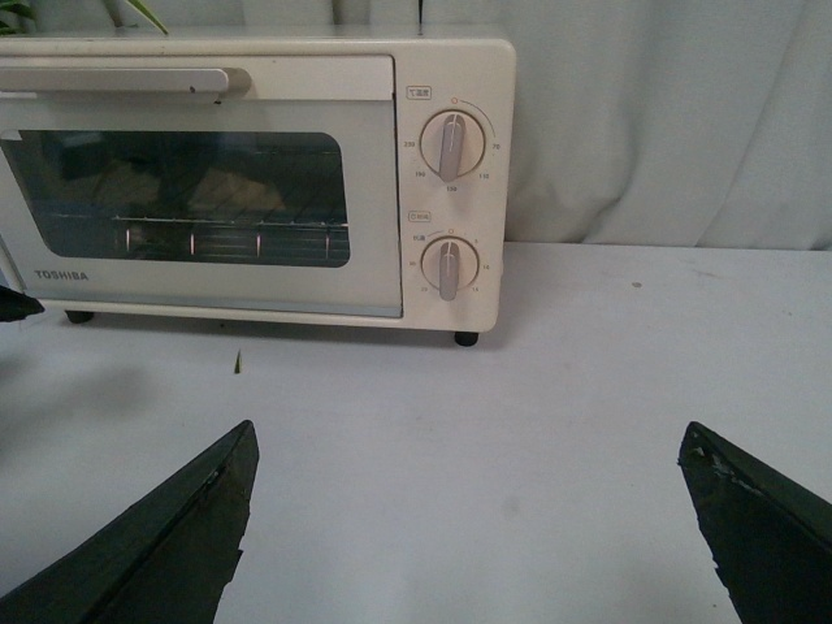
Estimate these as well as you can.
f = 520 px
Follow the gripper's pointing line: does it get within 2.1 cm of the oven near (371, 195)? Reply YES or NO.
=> NO
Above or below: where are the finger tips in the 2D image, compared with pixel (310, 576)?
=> above
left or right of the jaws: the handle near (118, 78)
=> left
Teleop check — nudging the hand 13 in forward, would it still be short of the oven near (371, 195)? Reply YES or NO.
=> NO
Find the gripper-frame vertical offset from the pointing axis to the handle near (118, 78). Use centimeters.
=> up 4.4 cm
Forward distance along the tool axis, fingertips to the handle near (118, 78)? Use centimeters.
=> 21.8 cm
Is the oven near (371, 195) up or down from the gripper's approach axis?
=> down
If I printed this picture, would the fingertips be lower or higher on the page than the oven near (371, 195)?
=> lower
